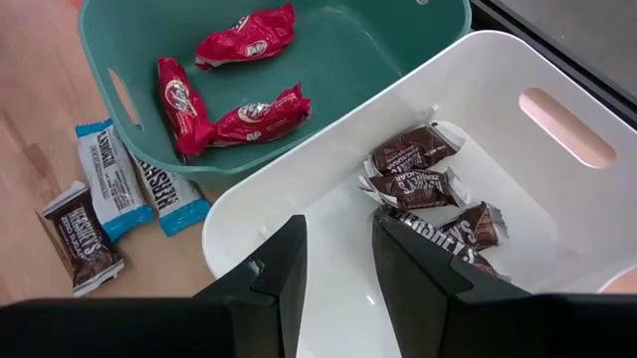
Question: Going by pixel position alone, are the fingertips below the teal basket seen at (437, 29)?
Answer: Yes.

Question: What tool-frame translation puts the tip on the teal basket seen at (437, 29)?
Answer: The fingertips need to go 6.6 cm right, 7.2 cm up and 13.2 cm forward.

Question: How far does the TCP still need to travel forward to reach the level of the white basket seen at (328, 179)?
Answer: 9.9 cm ahead.

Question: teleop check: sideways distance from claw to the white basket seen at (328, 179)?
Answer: Close to 0.3 cm left.

